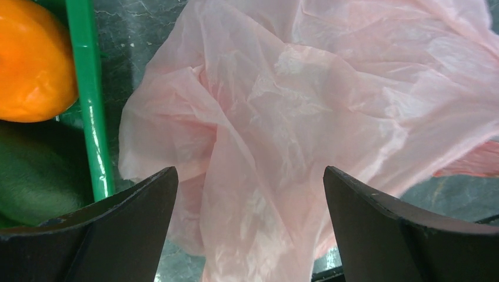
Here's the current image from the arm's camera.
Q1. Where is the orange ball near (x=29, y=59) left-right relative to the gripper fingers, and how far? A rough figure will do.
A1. That's 13 cm left.

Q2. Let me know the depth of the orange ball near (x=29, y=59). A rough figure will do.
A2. The orange ball near (x=29, y=59) sits about 15 cm away.

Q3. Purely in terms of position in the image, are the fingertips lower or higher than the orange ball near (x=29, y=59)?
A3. In the image, the fingertips appear lower than the orange ball near (x=29, y=59).

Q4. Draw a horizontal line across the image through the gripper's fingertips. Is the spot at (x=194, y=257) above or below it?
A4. In the image, the spot at (x=194, y=257) is below the gripper's fingertips.

